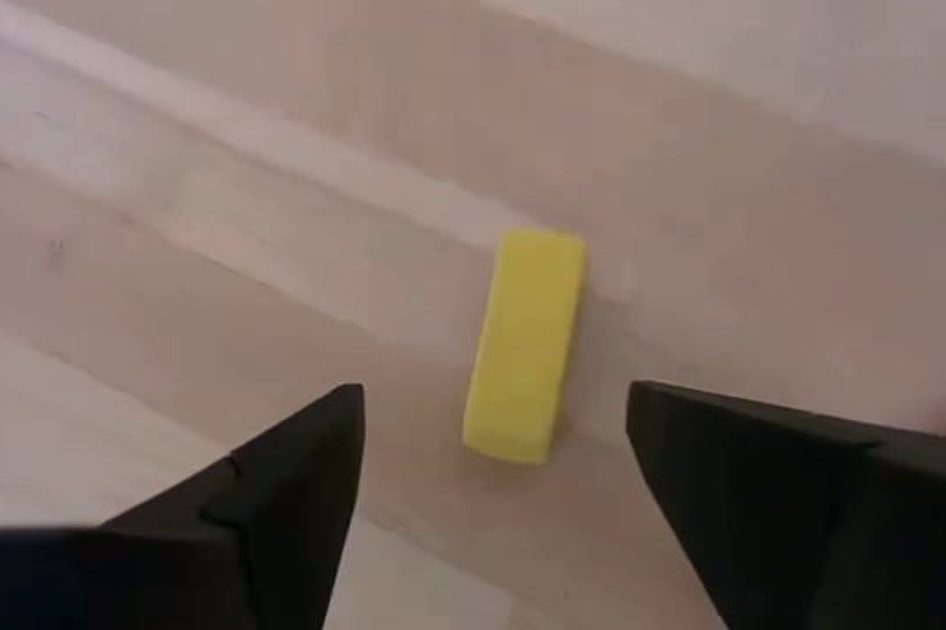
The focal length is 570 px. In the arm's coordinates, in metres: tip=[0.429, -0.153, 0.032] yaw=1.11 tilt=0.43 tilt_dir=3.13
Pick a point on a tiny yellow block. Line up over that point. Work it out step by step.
Tiny yellow block: pixel (524, 343)
Going straight down, the gripper lands at: (517, 389)
Gap right in the picture ≈ 0.002 m
Gap up in the picture ≈ 0.011 m
Picture right, in the arm's axes = (cos(yaw), sin(yaw)) = (cos(1.11), sin(1.11)) = (0.445, 0.896)
Picture up, in the arm's axes = (-sin(yaw), cos(yaw)) = (-0.896, 0.445)
Move = gap right × picture right + gap up × picture up = 0.002 × (0.445, 0.896) + 0.011 × (-0.896, 0.445) = (-0.009, 0.007) m
Goal = tip + move = (0.429, -0.153) + (-0.009, 0.007) = (0.420, -0.146) m
Length of the move = √((-0.009)² + 0.007²) = 0.011 m
Lined up already (within 0.02 m)? 0.011 < 0.02, so yes
